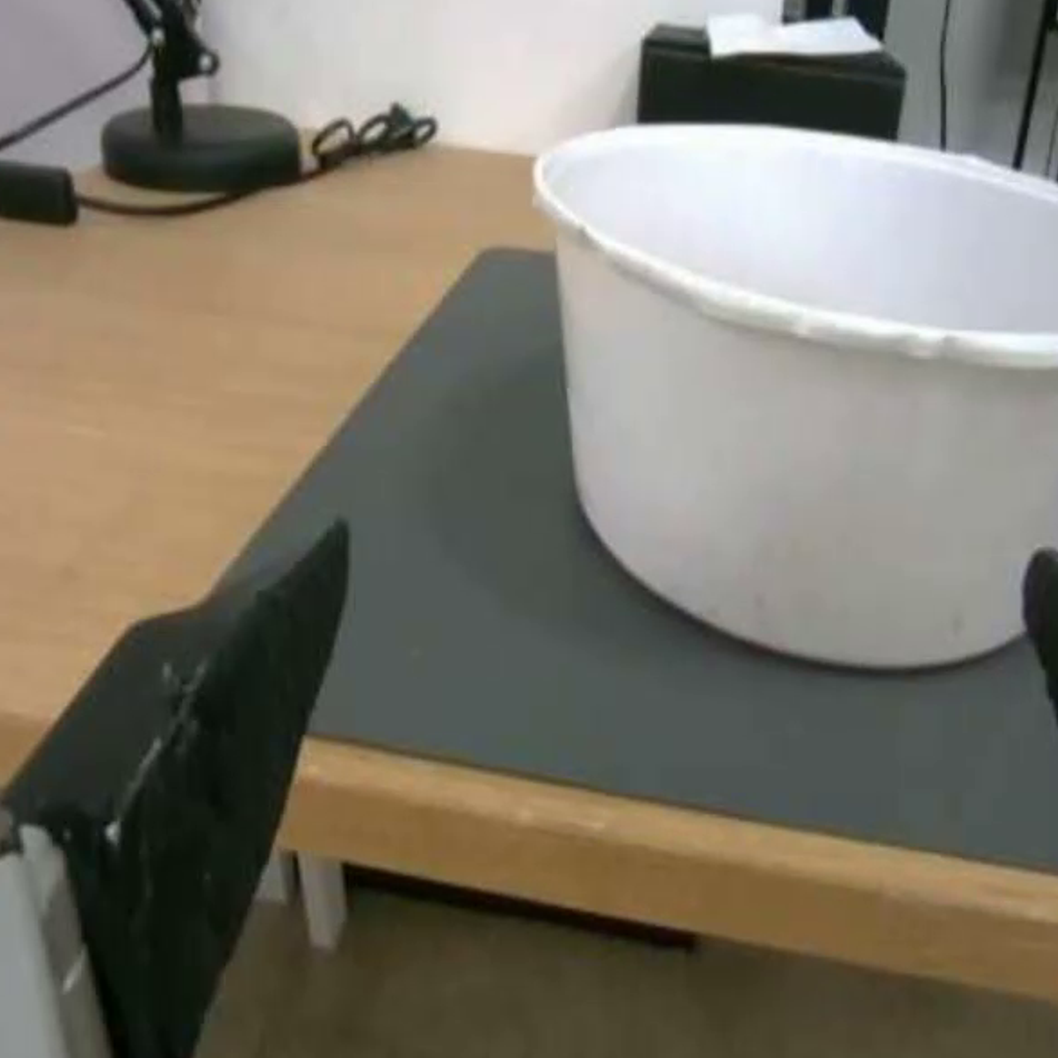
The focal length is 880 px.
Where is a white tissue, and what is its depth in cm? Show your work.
Location: (739, 37)
Edge pixels: (708, 36), (871, 36)
Size in pixels = 871 - 708 = 163 px
Actual size ≈ 12.8 cm
Distance from the camera = focal length * actual size / size in pixels = 880 * 12.8 / 163 = 69.1 cm
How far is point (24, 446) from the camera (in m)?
0.360
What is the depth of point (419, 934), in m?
1.184
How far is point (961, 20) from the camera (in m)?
2.597
